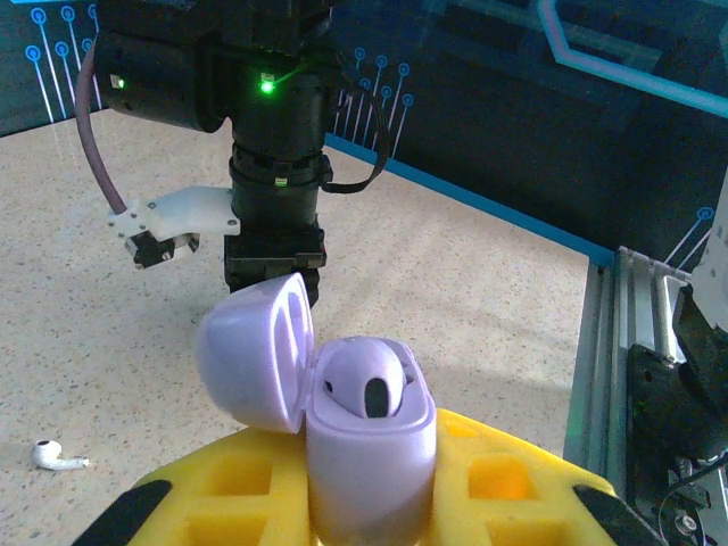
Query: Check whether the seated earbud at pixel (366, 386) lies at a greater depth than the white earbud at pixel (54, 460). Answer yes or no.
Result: No
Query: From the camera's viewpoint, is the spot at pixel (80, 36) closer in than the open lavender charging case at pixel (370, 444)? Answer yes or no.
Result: No
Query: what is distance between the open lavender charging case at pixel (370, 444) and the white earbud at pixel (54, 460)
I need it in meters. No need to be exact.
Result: About 0.30 meters apart.
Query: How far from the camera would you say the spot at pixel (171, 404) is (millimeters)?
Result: It's 321 millimeters away.
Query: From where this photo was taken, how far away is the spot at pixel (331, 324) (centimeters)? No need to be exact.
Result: That's 41 centimeters.
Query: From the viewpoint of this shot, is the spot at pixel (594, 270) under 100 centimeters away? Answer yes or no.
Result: Yes
